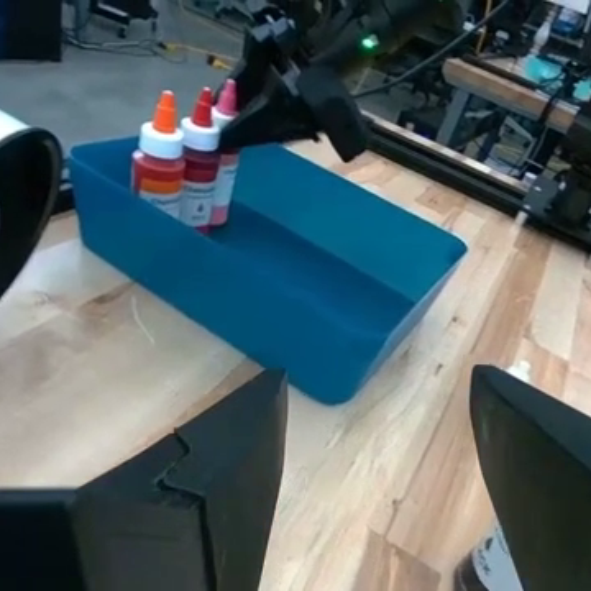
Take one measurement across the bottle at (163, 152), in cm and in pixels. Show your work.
Real span ≈ 3.0 cm
Opposite edges: (136, 150), (182, 155)
Span in the image = √((182 − 136)² + (155 − 150)²) = 46 px
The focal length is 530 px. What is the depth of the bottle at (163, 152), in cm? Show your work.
Depth = focal length × real span ÷ span in the image = 530 × 3.0 ÷ 46 = 34.6 cm
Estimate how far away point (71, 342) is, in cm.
31.0
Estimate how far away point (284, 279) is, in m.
0.432
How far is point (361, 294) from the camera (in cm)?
44.8
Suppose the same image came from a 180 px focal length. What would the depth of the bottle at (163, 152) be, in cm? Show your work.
Depth = focal length × real span ÷ span in the image = 180 × 3.0 ÷ 46 = 11.7 cm
